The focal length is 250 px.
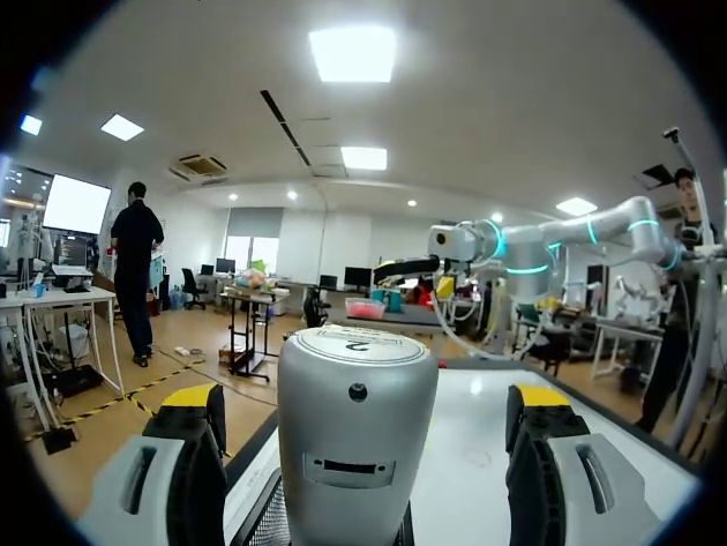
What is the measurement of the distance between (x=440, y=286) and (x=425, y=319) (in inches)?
52.19

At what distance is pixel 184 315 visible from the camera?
3477 millimetres

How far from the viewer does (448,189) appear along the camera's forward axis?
12.471ft

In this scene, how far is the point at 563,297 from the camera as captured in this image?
3.750 m

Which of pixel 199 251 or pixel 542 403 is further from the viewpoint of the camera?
pixel 199 251

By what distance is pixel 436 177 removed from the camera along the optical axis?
3.443 m

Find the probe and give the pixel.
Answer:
(358, 436)

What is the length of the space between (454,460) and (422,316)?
5.172 feet

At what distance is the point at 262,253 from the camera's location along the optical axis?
4801 millimetres

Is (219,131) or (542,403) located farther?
(219,131)

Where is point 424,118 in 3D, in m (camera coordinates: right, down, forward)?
(0.604, -1.589, 2.082)

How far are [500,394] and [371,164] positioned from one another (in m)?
3.372

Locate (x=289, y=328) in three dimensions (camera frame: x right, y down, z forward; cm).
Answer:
(-129.7, 95.4, 403.6)

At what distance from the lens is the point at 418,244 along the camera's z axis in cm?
473.2

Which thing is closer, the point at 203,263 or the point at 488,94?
the point at 488,94

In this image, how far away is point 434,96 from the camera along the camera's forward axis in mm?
1709

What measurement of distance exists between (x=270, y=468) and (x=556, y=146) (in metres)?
3.223

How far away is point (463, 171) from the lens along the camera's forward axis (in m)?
3.081
